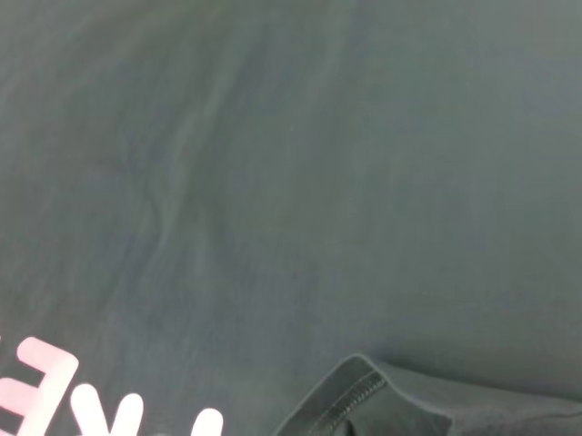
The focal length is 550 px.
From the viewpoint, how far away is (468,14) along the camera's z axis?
1.025 ft

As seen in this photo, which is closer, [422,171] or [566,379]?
[566,379]

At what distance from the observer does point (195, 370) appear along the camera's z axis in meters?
0.245

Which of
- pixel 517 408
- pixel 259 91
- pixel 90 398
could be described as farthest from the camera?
pixel 259 91

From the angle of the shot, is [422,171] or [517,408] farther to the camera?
[422,171]

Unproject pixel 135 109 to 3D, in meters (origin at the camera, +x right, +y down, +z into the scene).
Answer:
(-0.091, -0.062, 0.312)

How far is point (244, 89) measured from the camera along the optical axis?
0.309 meters

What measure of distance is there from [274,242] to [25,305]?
12.3 centimetres

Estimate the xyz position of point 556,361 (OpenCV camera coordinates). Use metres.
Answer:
(0.106, 0.058, 0.227)

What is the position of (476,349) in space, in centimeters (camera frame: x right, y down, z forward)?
(7.6, 5.5, 23.4)

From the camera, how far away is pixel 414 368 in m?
0.234

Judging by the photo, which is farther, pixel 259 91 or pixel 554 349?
pixel 259 91

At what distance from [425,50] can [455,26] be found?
2.3 cm

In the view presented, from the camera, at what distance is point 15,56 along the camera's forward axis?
0.341 m

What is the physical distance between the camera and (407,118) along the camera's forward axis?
0.288 meters

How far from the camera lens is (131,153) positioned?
0.299 m

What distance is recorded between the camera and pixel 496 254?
25.0cm

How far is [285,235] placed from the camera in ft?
0.876

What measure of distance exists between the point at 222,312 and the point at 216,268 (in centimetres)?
2.2

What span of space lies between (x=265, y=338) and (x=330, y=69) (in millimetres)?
153

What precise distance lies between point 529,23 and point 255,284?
0.208 metres

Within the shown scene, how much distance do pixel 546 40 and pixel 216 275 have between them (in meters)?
0.215

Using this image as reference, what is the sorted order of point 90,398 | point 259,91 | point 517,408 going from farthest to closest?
point 259,91 → point 90,398 → point 517,408
